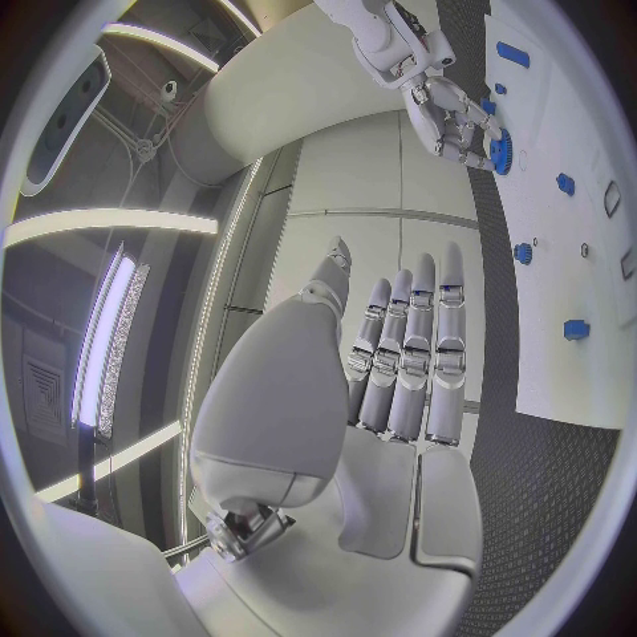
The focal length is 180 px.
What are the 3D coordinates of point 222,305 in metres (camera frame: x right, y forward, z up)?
(-1.027, 1.695, 0.128)

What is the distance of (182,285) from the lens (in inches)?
70.22

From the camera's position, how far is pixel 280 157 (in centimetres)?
194.8

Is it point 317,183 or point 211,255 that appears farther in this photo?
point 211,255

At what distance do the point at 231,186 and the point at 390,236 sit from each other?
1.887 m

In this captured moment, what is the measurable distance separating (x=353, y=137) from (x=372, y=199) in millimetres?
632

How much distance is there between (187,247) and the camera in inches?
71.01

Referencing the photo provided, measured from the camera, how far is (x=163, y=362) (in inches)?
63.34

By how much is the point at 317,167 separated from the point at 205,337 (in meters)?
1.622

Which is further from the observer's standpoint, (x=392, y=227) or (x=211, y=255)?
(x=211, y=255)

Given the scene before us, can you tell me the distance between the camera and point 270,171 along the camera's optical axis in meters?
1.961

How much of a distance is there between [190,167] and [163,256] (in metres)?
0.924

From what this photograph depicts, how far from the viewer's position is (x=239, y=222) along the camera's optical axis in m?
1.734

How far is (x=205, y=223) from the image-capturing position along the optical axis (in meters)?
1.393

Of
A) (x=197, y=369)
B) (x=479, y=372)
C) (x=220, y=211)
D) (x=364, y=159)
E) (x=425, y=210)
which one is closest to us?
(x=479, y=372)

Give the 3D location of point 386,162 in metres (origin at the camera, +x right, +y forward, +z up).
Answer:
(0.491, 1.095, 0.953)

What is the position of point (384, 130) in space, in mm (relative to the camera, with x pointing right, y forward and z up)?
(534, 1144, 1297)

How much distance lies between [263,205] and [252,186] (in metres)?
0.241

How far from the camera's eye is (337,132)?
130.9cm

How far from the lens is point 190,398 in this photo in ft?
4.344

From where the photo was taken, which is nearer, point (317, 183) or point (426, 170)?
point (426, 170)

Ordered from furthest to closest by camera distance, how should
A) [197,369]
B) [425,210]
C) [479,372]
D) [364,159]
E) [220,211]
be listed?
1. [220,211]
2. [197,369]
3. [364,159]
4. [425,210]
5. [479,372]

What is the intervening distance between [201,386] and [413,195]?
217.5cm
